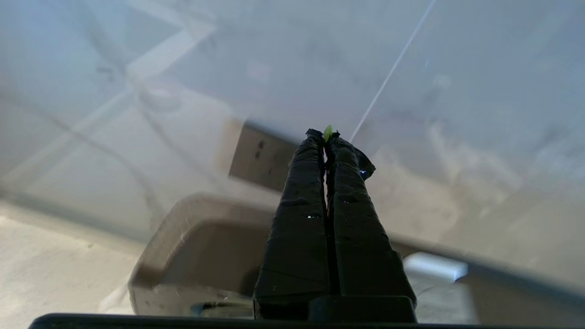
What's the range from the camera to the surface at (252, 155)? 368 mm.
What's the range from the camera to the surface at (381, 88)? 315 mm.
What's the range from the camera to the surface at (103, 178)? 406 mm.
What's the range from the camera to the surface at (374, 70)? 306 mm.
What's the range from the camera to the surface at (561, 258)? 437 mm.
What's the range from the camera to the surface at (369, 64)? 302 mm.
